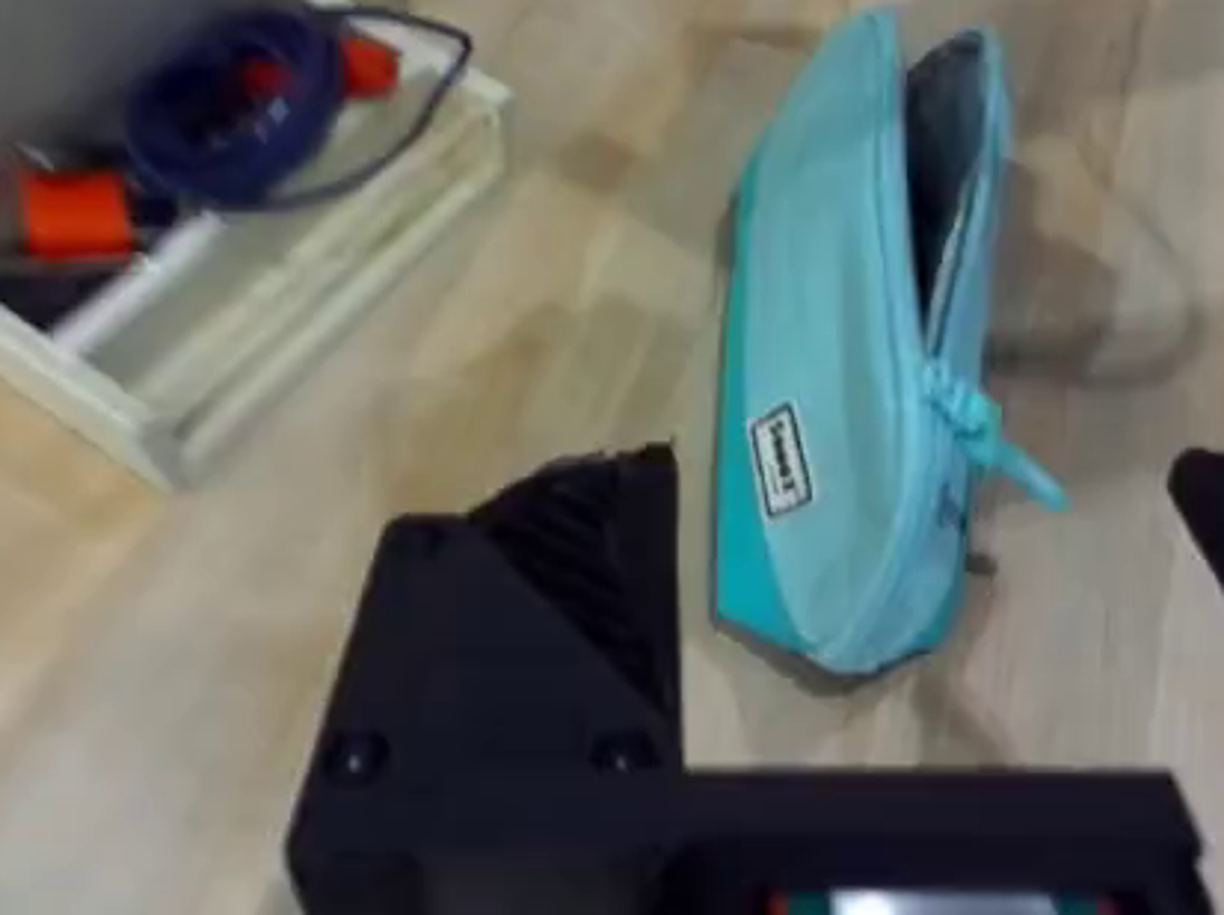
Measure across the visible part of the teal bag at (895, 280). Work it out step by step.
Actual size ≈ 20.0 cm
Edge pixels: (888, 665), (900, 43)
Size in pixels = √((900 − 888)² + (665 − 43)²) = 622 px
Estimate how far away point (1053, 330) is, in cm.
42.2
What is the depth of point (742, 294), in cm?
38.8
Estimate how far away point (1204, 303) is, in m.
0.438
